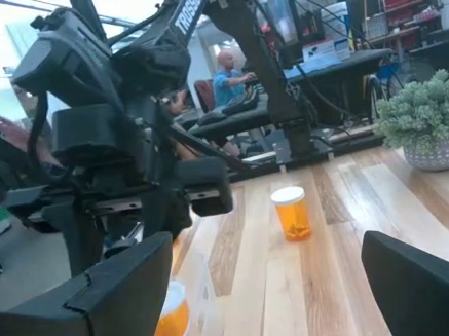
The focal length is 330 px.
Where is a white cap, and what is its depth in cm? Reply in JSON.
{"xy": [289, 195], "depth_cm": 45.1}
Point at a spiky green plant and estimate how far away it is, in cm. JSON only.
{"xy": [435, 109], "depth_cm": 45.2}
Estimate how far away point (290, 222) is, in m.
0.46
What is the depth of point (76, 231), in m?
0.26
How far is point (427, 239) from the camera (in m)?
0.38
